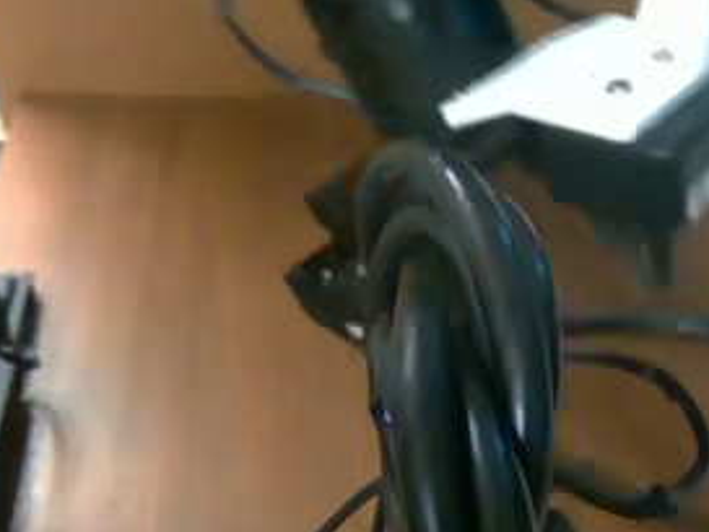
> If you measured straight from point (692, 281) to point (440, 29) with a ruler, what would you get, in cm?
Approximately 63.0 cm.
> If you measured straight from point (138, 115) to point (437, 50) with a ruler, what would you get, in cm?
Approximately 77.4 cm.
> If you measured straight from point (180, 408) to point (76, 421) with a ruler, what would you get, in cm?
Approximately 6.6 cm.
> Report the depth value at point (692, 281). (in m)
Looks like 0.783 m.
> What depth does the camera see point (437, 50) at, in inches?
9.4 in from the camera.
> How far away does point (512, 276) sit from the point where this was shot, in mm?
About 90 mm.
